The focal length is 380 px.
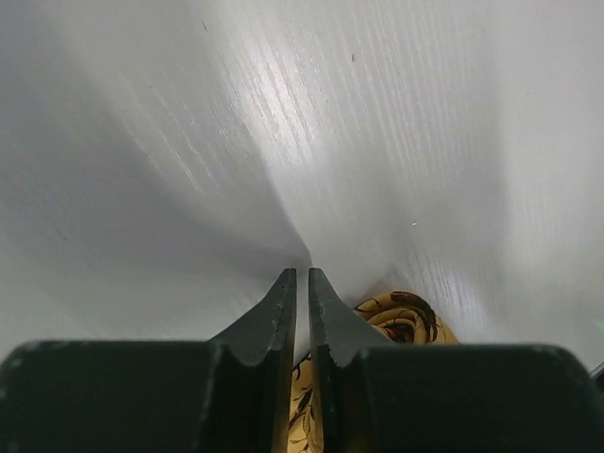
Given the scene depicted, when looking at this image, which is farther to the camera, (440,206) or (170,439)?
(440,206)

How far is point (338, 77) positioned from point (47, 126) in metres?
0.09

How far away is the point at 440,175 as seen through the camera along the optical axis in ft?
0.53

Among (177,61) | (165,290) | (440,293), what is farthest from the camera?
(440,293)

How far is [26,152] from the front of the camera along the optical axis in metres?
0.10

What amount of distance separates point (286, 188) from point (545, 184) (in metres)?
0.14

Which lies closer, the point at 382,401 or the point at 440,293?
the point at 382,401

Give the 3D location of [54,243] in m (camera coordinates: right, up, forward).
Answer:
(-0.074, -0.005, 0.112)

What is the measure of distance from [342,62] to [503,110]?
3.27 inches

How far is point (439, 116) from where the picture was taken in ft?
0.49

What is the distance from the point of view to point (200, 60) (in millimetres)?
109

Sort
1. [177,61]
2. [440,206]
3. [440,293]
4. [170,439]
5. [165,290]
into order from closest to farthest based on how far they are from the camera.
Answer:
[170,439] → [177,61] → [165,290] → [440,206] → [440,293]

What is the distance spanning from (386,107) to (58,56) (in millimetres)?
103

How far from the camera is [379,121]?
14.0 cm

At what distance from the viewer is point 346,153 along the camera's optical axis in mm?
139

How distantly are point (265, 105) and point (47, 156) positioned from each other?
0.212ft

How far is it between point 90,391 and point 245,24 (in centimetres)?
10.8

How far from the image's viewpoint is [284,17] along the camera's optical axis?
4.47 inches

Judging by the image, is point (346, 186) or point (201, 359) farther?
point (346, 186)

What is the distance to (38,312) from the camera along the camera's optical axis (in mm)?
117

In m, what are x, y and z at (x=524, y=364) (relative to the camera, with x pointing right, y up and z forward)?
(0.020, -0.012, 0.032)

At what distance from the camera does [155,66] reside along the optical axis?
10.5cm

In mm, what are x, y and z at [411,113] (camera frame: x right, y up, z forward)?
(42, 44, 144)
